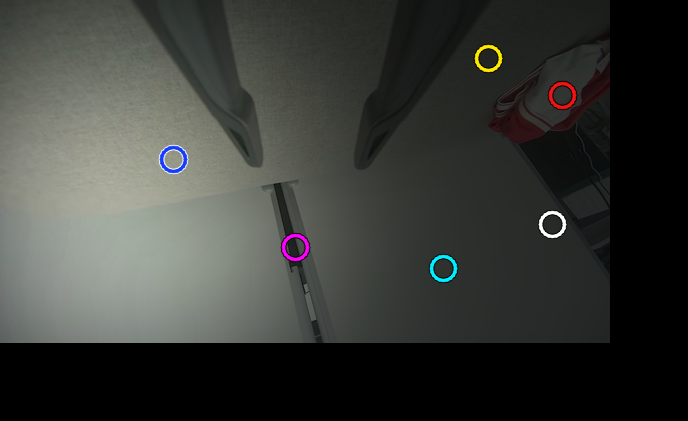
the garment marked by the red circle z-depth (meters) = 0.359
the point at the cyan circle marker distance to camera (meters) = 0.708
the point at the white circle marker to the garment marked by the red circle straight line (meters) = 0.752
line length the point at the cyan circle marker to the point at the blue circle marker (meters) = 0.787
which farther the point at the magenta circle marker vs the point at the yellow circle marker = point at the magenta circle marker
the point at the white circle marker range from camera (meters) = 0.824
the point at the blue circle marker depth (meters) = 0.299
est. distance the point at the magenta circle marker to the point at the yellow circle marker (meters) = 0.619
